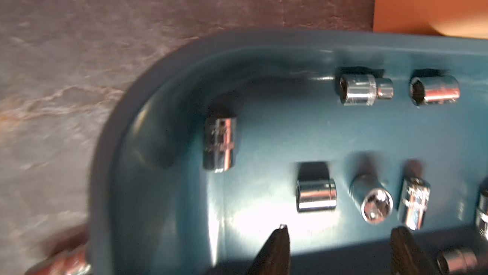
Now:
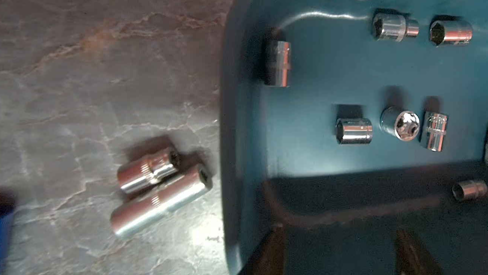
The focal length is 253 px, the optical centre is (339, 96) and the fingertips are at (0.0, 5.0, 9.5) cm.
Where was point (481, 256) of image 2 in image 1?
out of view
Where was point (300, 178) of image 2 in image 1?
[252, 260]
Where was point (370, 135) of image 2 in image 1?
[335, 202]
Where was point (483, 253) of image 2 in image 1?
out of view
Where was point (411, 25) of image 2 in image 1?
[383, 86]
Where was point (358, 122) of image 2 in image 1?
[322, 185]
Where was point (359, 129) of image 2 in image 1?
[323, 195]
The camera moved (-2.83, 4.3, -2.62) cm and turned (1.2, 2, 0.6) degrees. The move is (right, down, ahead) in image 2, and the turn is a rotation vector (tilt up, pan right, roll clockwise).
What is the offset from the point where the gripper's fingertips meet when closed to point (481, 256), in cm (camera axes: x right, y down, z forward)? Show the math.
In image 1: out of view, so can't triangulate
Depth ≈ 16.4 cm
Right of the camera ≈ 9.3 cm
Down from the camera ≈ 9.7 cm
From the fingertips = (right, down, depth) − fingertips = (9.3, 9.7, 16.4) − (0.0, 5.0, 9.5) = (9.3, 4.7, 6.9) cm
Between the fingers? no
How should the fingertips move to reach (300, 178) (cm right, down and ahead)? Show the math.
In image 1: (252, 260)
Lens distortion: small
Corrected for the turn = (252, 260) rotated by (-1.2, -2, -0.6) degrees = (242, 271)
Parallax in y = 271 − 178 = 93 px
Pixels from centre = 271 − 96 = 175 px
Depth = (focal length × move down − pixels from centre × move ahead) ÷ parallax = (253 × 4.3 − 175 × (-2.62)) ÷ 93 = (1087.9 − (-458.5)) ÷ 93 = 1546.4 ÷ 93 = 16.6 cm
Right of the camera ≈ -2.6 cm
Down from the camera ≈ 5.0 cm
From the fingertips = (right, down, depth) − fingertips = (-2.6, 5.0, 16.6) − (0.0, 5.0, 9.5) = (-2.6, 0.0, 7.1) cm
Between the fingers? no
